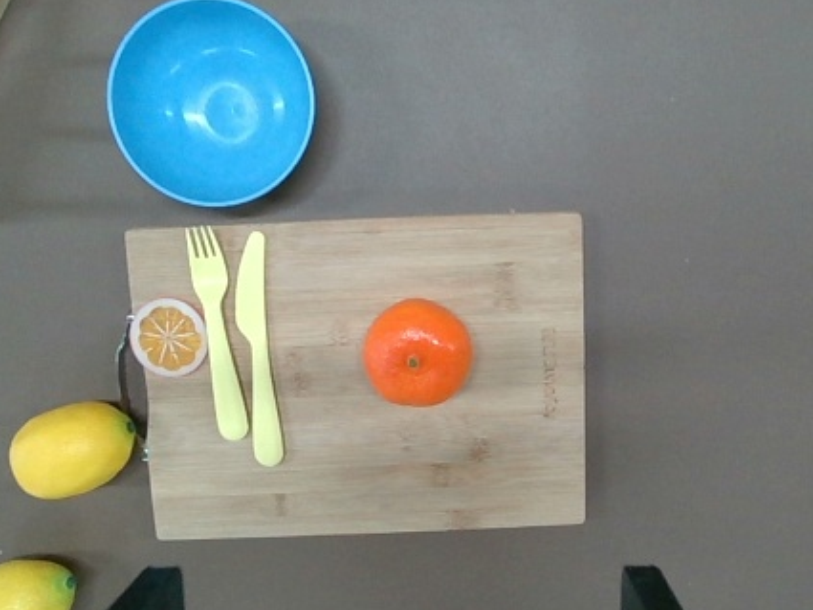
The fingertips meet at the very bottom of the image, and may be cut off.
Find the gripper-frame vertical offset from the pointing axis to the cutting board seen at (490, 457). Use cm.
8.9 centimetres down.
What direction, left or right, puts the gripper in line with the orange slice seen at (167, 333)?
Left.
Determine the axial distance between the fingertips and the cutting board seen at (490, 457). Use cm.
38.7 centimetres.
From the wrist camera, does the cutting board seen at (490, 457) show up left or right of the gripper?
Right.
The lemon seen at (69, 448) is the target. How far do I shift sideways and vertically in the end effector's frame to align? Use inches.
10.1 inches left, 2.7 inches down.
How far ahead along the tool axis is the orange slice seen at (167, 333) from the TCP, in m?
0.374 metres.
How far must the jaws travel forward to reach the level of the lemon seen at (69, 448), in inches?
13.5 inches.
